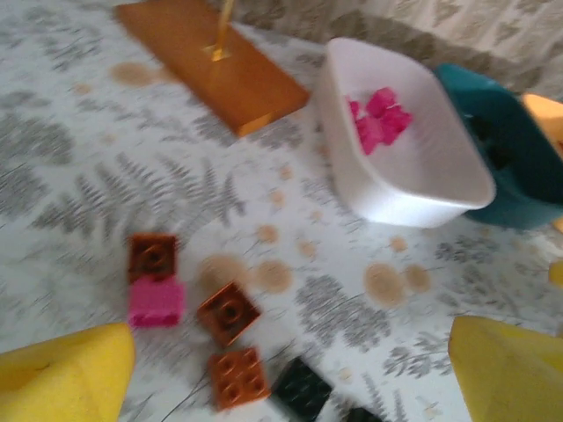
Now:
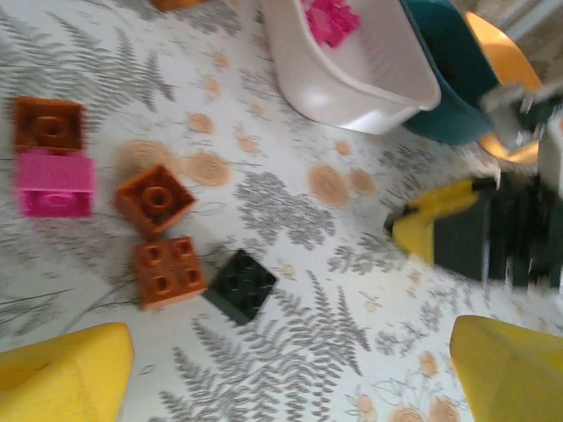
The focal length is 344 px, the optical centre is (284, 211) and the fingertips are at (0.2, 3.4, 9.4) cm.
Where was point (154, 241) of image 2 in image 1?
[226, 349]
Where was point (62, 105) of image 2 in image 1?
[162, 238]
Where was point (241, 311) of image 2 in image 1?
[300, 416]
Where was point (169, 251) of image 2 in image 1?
[239, 362]
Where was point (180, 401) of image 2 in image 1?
out of view
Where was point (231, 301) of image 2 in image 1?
[291, 406]
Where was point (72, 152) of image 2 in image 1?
[168, 277]
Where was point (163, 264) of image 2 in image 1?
[233, 373]
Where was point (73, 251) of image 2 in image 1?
[164, 357]
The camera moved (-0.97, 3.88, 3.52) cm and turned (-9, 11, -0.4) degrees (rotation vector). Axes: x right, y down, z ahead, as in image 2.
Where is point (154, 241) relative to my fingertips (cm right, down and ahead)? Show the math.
Same point in image 1: (226, 349)
Lens distortion: small
With the camera's turn undone = (226, 349) rotated by (9, -11, 0.4) degrees = (159, 294)
Disparity in y = 294 − 241 = 53 px
Pixels from centre = 294 − 211 = 83 px
Depth = (focal length × move down − pixels from centre × move ahead) / disparity = (344 × 3.88 − 83 × 3.52) / 53 = (1334.72 − 292.16) / 53 = 1042.56 / 53 = 19.7 cm
Right of the camera = (x − centre x) × depth / focal length = (154 − 284) × 19.7 / 344 = -7.4 cm
Down from the camera = (y − centre y) × depth / focal length = (241 − 211) × 19.7 / 344 = 1.7 cm
From the fingertips = (right, down, depth) − fingertips = (-7.4, 1.7, 19.7) − (0.2, 3.4, 9.4) = (-7.6, -1.7, 10.3) cm
Between the fingers? no
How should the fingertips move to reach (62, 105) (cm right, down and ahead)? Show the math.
Same point in image 1: (162, 238)
Lens distortion: small
With the camera's turn undone = (162, 238) rotated by (9, -11, 0.4) degrees = (81, 182)
Disparity in y = 182 − 105 = 77 px
Pixels from centre = 182 − 211 = -29 px
Depth = (focal length × move down − pixels from centre × move ahead) / disparity = (344 × 3.88 − (-29) × 3.52) / 77 = (1334.72 − (-102.08)) / 77 = 1436.8 / 77 = 18.7 cm
Right of the camera ≈ -12.3 cm
Down from the camera ≈ -5.8 cm
From the fingertips = (right, down, depth) − fingertips = (-12.3, -5.8, 18.7) − (0.2, 3.4, 9.4) = (-12.5, -9.2, 9.3) cm
Between the fingers? no
